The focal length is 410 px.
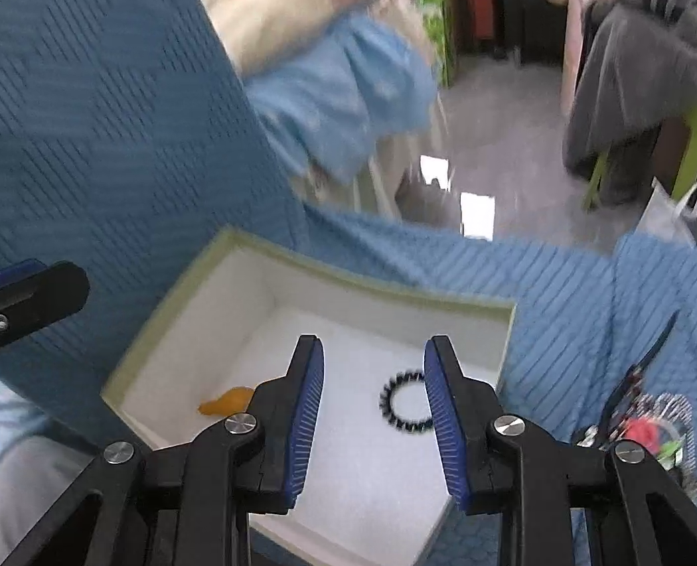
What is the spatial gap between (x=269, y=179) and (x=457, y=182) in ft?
2.51

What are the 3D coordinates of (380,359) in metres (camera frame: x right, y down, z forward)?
(0.027, 0.066, 0.347)

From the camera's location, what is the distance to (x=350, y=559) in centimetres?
24.8

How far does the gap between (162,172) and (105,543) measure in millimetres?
319

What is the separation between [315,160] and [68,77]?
0.35m

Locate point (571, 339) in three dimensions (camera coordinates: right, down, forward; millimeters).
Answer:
(189, 52, 310)

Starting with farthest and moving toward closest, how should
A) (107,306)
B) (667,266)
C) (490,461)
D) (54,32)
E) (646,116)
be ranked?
(646,116) > (667,266) > (107,306) > (54,32) > (490,461)

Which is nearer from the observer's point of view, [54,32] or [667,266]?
[54,32]

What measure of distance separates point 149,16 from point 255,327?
0.30m

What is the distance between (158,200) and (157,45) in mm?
134

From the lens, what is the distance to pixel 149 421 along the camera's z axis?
300mm

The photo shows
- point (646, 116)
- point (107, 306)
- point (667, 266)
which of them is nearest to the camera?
point (107, 306)

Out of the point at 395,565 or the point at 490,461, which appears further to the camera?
the point at 395,565

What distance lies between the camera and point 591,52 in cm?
63.7

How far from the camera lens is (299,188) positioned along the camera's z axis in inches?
21.18

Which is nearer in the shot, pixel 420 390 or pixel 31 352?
pixel 31 352

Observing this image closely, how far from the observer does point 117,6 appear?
0.745 ft

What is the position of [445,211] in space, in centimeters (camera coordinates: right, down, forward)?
(24.8, -18.3, 101.7)

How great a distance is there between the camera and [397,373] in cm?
33.3

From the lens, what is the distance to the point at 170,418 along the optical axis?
0.32 m

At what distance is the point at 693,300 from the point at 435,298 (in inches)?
11.15

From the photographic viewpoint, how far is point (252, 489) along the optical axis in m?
0.07

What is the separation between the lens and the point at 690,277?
0.988ft
